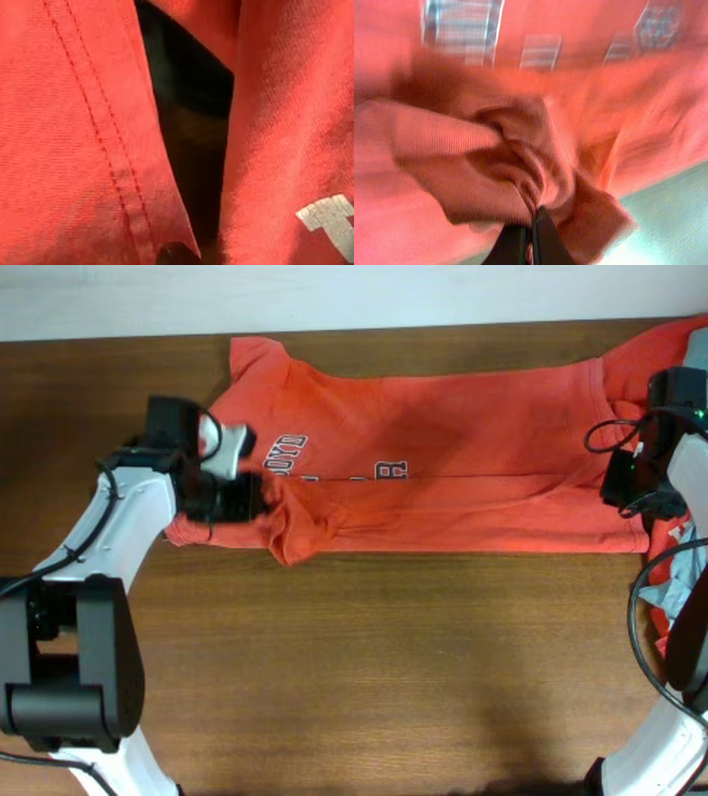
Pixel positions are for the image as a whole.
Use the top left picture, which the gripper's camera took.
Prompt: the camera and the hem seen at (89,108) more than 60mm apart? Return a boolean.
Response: true

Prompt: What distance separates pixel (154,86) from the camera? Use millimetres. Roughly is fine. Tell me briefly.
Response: It's roughly 146mm from the lens.

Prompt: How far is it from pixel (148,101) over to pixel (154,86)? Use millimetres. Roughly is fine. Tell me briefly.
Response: Around 9mm.

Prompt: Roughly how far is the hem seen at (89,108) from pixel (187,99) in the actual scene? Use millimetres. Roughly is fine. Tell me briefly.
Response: Looks like 31mm.

